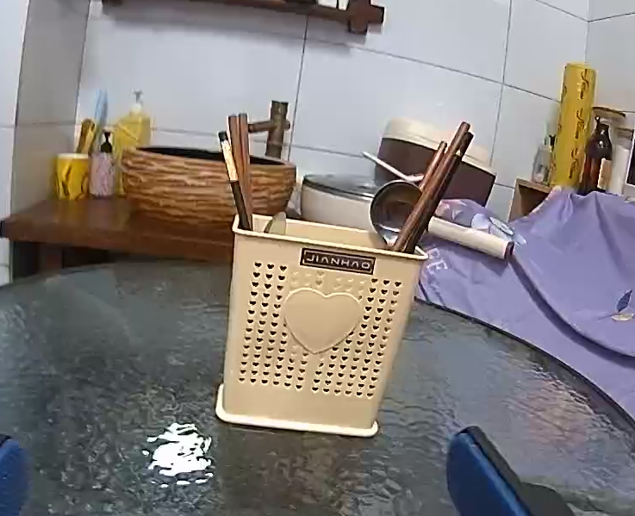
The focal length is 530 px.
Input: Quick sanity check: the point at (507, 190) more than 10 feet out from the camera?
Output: no
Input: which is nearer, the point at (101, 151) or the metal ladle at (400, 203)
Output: the metal ladle at (400, 203)
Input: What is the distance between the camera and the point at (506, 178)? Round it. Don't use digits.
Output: five feet
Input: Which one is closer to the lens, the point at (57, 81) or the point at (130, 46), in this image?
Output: the point at (57, 81)
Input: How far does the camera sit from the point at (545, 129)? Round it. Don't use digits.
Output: five feet
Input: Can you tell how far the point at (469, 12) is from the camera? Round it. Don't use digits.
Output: five feet
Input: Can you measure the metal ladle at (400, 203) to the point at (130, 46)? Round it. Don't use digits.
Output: four feet
